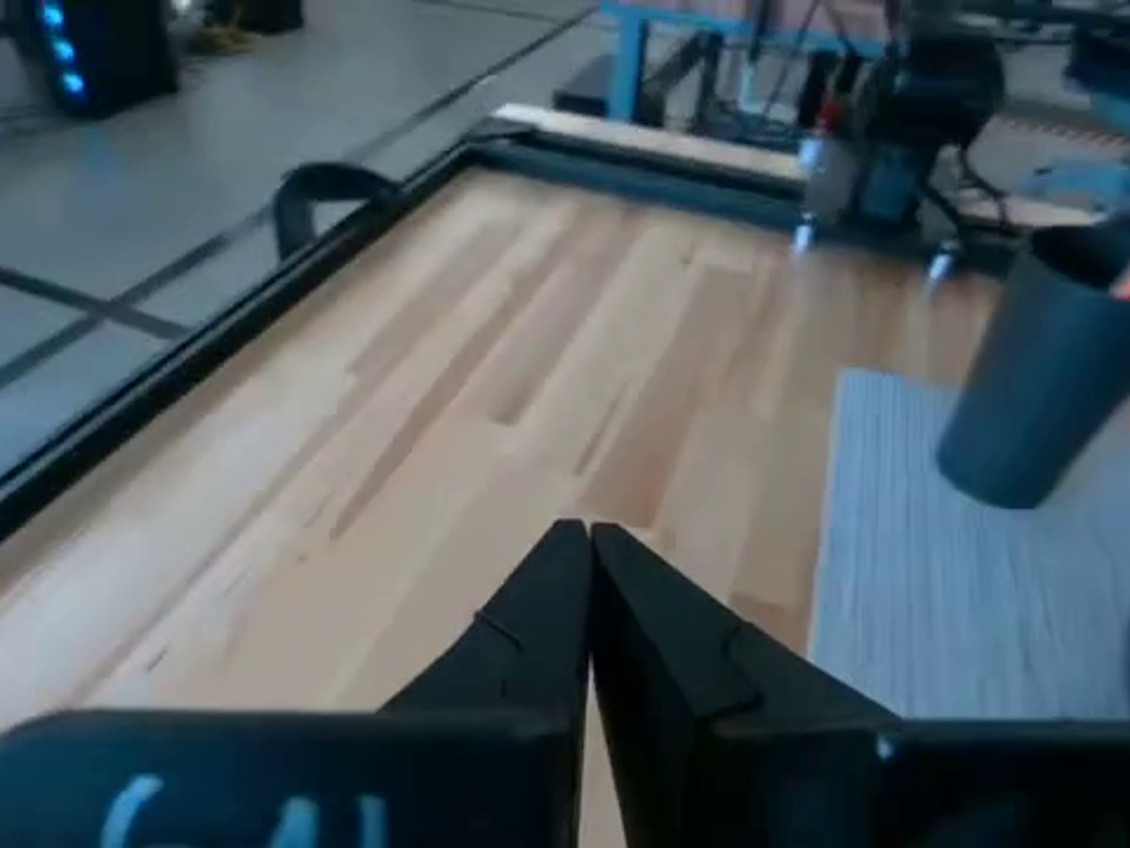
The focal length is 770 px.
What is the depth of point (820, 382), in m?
0.483
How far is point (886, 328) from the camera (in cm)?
53.7
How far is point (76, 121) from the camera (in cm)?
303.2
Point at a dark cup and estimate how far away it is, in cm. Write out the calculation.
Location: (1077, 342)
Endpoints: (995, 310), (1115, 409)
Apparent size = sqrt((1115 - 995)^2 + (409 - 310)^2) = 156 px
Real size: about 7.0 cm
Distance from the camera = focal length * real size / apparent size = 770 * 7.0 / 156 = 34.6 cm
